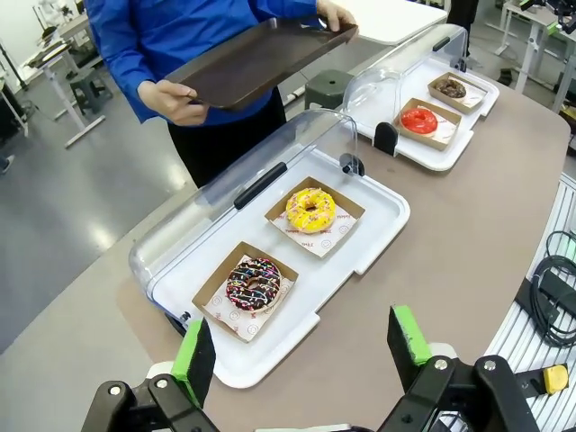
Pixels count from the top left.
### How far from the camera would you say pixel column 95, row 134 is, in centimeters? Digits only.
264.1

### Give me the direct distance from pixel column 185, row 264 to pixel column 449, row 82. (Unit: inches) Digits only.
32.6

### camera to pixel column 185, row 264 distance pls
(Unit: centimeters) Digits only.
60.7

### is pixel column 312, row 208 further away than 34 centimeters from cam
Yes.

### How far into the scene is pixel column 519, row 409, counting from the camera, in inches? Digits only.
2.5

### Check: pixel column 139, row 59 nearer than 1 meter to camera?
Yes.

